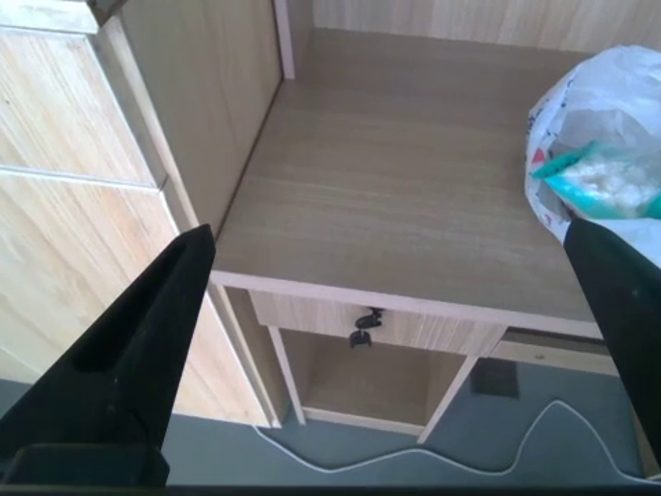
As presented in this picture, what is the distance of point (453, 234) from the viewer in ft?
1.587

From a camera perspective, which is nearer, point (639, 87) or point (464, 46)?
point (639, 87)

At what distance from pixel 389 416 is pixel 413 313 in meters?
0.514

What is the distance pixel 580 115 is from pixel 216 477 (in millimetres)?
1002

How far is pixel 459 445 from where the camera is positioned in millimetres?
1017

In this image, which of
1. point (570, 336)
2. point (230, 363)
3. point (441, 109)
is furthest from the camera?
point (230, 363)

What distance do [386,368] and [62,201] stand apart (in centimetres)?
73.7

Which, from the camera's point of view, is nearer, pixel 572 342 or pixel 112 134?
pixel 112 134

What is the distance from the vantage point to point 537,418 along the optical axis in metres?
1.043

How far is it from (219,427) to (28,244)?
72.6 cm

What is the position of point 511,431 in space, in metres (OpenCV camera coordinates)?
(0.423, 0.430, 1.028)

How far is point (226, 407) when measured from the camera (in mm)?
884

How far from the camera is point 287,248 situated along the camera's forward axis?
478 mm

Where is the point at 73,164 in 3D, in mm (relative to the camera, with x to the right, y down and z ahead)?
(-207, -67, 373)

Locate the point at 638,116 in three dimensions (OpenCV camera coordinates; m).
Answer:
(0.387, -0.165, 0.556)

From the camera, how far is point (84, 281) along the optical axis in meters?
0.544

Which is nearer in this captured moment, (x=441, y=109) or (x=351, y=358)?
(x=441, y=109)

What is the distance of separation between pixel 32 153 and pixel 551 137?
0.506 meters

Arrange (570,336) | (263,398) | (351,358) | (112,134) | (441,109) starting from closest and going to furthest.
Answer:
(112,134) < (570,336) < (441,109) < (263,398) < (351,358)

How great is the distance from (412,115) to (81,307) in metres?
0.506

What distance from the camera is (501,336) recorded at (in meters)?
0.519

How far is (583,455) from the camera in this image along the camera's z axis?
3.266 feet

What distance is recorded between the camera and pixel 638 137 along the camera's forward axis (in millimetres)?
557
